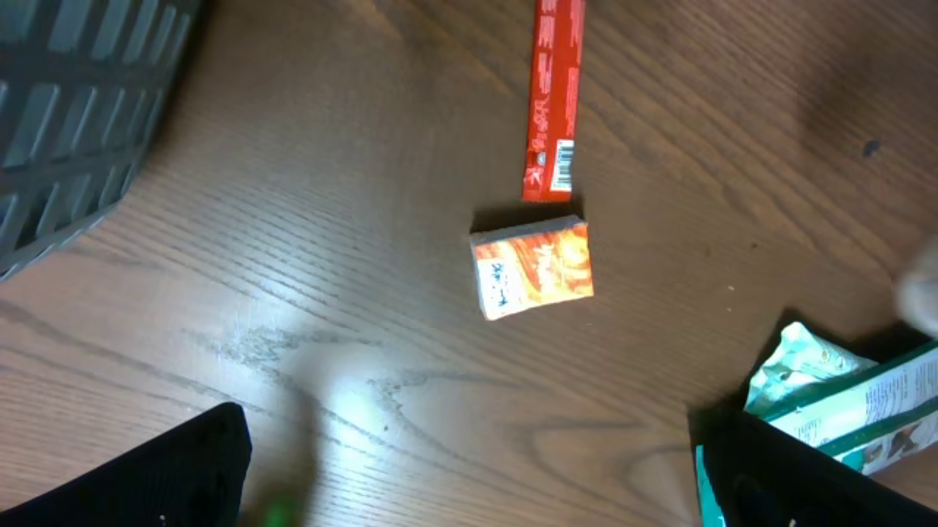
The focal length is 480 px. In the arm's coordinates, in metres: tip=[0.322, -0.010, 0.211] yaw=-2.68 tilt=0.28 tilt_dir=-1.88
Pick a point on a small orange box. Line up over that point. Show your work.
Small orange box: at (532, 256)
Spot straight below the gripper: (402, 230)
Gap right in the image ≈ 0.076 m
Gap up in the image ≈ -0.012 m
Image right, in the arm's axes = (cos(yaw), sin(yaw)) = (cos(-2.68), sin(-2.68)) = (-0.895, -0.445)
Image up, in the arm's axes = (-sin(yaw), cos(yaw)) = (0.445, -0.895)
Move = gap right × image right + gap up × image up = 0.076 × (-0.895, -0.445) + (-0.012) × (0.445, -0.895) = (-0.073, -0.023) m
Target = tip + move = (0.322, -0.010) + (-0.073, -0.023) = (0.249, -0.033) m
Distance to move = √((-0.073)² + (-0.023)²) = 0.077 m
Lined up already (within 0.02 m)? 0.077 ≥ 0.02, so no
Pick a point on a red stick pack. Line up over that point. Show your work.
Red stick pack: at (559, 38)
Spot straight below the gripper: (402, 230)
Gap right in the image ≈ 0.094 m
Gap up in the image ≈ 0.116 m
Image right, in the arm's axes = (cos(yaw), sin(yaw)) = (cos(-2.68), sin(-2.68)) = (-0.895, -0.445)
Image up, in the arm's axes = (-sin(yaw), cos(yaw)) = (0.445, -0.895)
Move = gap right × image right + gap up × image up = 0.094 × (-0.895, -0.445) + 0.116 × (0.445, -0.895) = (-0.033, -0.146) m
Target = tip + move = (0.322, -0.010) + (-0.033, -0.146) = (0.289, -0.156) m
Distance to move = √((-0.033)² + (-0.146)²) = 0.150 m
Lined up already (within 0.02 m)? 0.150 ≥ 0.02, so no
